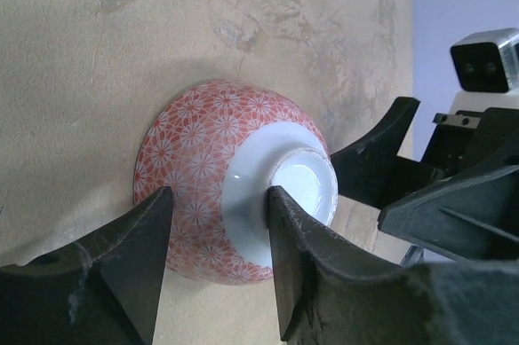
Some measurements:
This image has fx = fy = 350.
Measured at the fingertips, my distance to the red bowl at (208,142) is 2.3cm.
